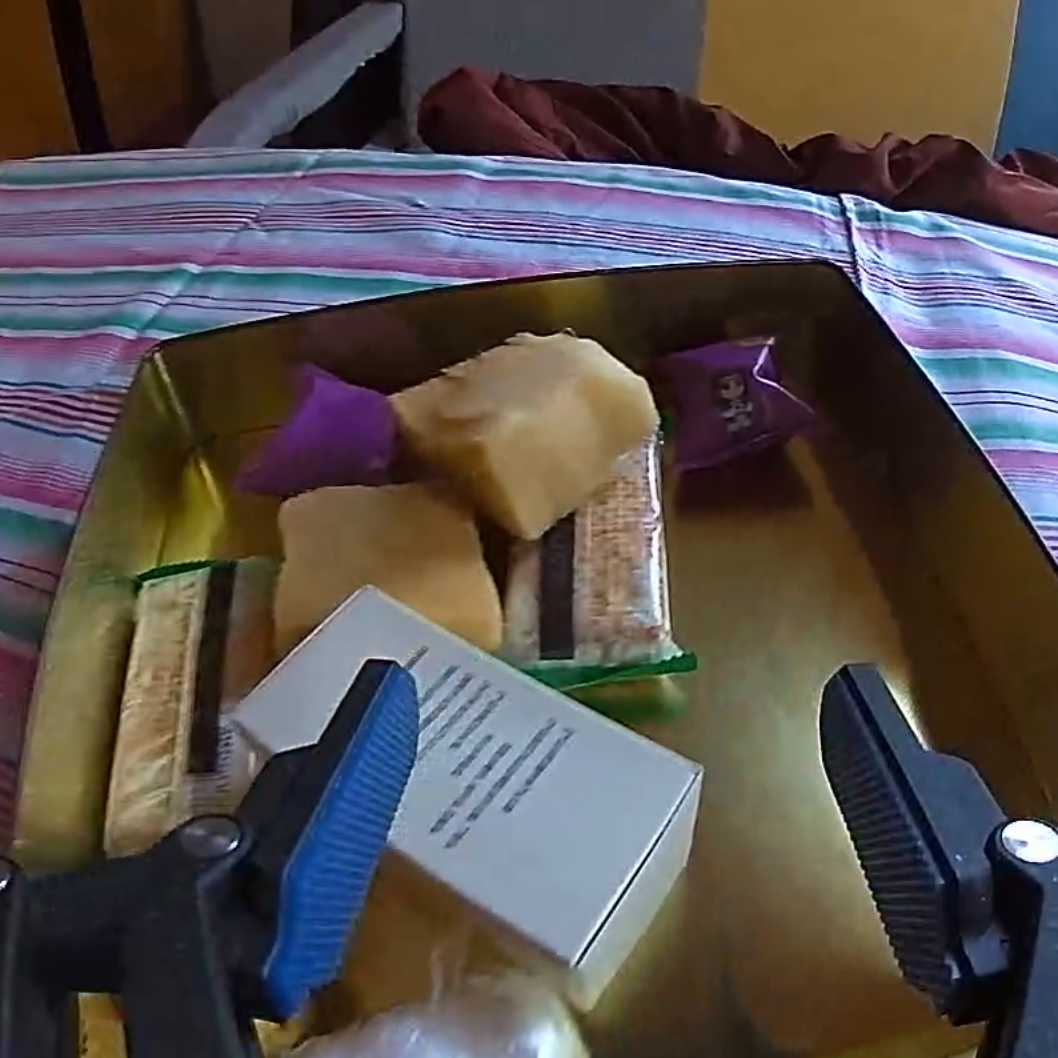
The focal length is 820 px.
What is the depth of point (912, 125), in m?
0.901
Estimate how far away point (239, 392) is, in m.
0.300
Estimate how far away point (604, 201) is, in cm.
45.6
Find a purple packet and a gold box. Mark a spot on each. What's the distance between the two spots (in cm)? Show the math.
Purple packet: pixel (736, 401), depth ≈ 28.8 cm
Gold box: pixel (1009, 515), depth ≈ 22.3 cm
Offset across the image ≈ 8.3 cm
Depth offset = 28.8 - 22.3 = 6.5 cm
Straight-line distance = √(offset across the image² + depth offset²) = √(8.3² + 6.5²) = 10.5 cm
